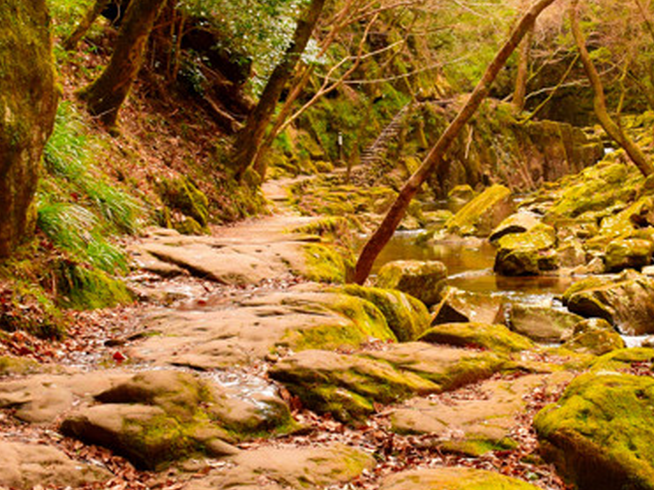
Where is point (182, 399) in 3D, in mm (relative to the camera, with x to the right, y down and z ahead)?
(-854, 958, 6123)

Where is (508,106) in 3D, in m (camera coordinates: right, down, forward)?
(7.03, -5.36, 34.38)

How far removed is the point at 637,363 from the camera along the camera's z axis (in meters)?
6.27

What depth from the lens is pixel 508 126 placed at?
3283 cm

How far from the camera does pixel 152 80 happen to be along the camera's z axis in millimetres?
17599

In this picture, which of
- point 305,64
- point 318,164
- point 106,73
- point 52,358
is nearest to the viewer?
point 52,358

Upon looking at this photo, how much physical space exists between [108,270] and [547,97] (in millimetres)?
34738

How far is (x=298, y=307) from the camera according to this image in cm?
888

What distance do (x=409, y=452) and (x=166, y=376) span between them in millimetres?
1645

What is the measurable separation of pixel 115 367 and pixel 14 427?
1.18 m

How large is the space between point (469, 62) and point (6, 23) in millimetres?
28846

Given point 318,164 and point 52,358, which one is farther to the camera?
point 318,164

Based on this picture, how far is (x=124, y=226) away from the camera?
11381 millimetres

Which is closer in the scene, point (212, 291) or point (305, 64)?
point (212, 291)

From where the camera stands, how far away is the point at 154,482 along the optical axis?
541 centimetres

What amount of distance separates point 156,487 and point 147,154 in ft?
32.8

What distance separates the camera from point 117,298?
9.08 meters

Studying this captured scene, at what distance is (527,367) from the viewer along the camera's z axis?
7.71 metres

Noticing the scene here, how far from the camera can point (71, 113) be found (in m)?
12.2

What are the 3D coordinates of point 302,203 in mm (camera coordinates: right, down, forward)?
(-428, -939, 20562)

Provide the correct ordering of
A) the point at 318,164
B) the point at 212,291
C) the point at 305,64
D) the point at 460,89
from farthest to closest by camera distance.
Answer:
the point at 460,89 → the point at 318,164 → the point at 305,64 → the point at 212,291

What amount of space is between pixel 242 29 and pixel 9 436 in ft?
39.4

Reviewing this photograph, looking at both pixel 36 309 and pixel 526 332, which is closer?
pixel 36 309
